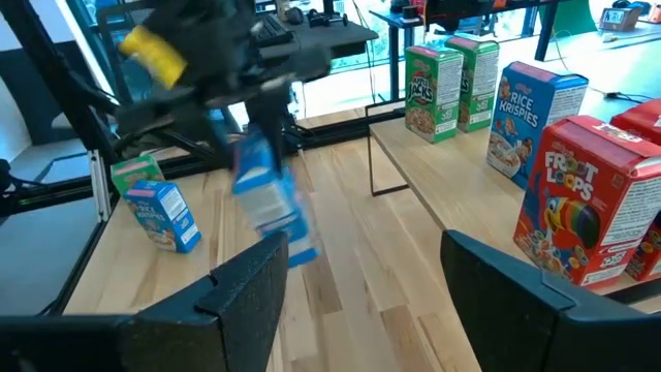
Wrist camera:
If you kept only the pixel columns with index above width / 2, would the green cereal box @ (435, 62) still be visible?
A. yes
B. no
A
Which vertical rule-of-thirds line is the green cereal box @ (435, 62) nearer to: left or right?
A. left
B. right
B
